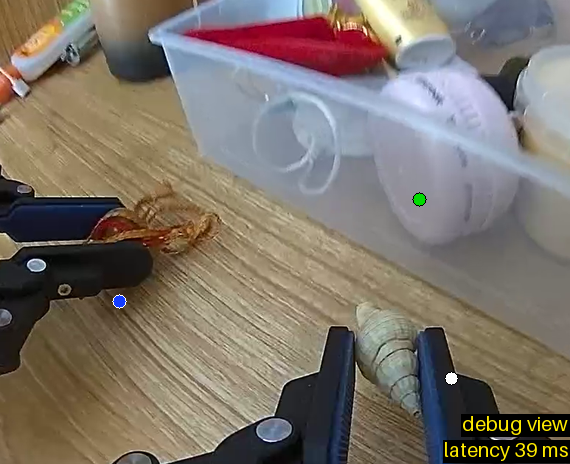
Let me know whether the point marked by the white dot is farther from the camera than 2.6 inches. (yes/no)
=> yes
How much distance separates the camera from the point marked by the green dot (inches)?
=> The depth is 5.3 inches.
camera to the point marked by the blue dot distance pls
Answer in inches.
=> Around 7.3 inches.
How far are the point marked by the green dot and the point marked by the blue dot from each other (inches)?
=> Roughly 5.1 inches in a straight line.
